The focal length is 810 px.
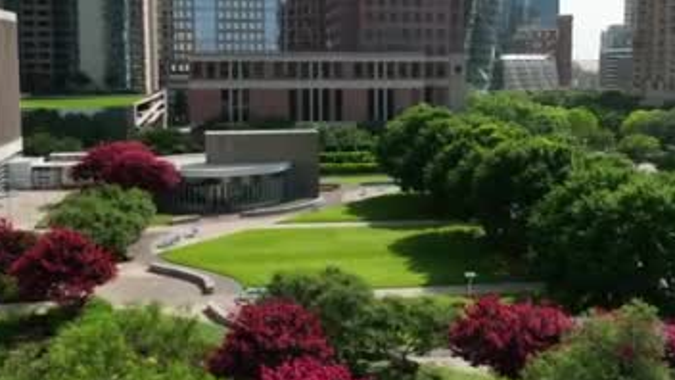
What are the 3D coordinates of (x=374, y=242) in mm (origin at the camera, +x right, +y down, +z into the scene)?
(2541, 3506, 54347)

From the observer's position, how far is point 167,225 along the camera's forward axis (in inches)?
2477

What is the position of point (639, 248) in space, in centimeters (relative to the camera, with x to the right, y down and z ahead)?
(1272, 247, 3348)

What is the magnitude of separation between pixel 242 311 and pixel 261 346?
72.1 inches

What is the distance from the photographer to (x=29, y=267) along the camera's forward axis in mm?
36190

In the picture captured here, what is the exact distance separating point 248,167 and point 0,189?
928 inches

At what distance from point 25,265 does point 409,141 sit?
40.7 metres

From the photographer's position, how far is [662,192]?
34382 mm

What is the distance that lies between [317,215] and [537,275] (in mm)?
27111

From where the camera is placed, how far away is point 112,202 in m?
50.8

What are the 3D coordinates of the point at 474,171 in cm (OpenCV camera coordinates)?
(873, -116, 5089)

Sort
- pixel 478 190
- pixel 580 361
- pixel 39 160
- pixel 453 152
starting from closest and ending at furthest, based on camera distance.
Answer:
pixel 580 361 → pixel 478 190 → pixel 453 152 → pixel 39 160

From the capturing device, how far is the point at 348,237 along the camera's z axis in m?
56.2

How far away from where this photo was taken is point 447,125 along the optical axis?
65245 millimetres

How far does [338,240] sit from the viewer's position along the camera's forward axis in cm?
5493

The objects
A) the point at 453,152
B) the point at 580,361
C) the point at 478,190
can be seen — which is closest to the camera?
the point at 580,361

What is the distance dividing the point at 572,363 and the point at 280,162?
52814 mm

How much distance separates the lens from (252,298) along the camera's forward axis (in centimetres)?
3930

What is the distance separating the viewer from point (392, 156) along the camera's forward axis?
72032 millimetres

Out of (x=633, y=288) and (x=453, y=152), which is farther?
(x=453, y=152)

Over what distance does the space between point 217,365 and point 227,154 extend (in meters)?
48.9

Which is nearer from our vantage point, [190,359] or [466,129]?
[190,359]

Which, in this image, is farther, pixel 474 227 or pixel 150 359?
pixel 474 227
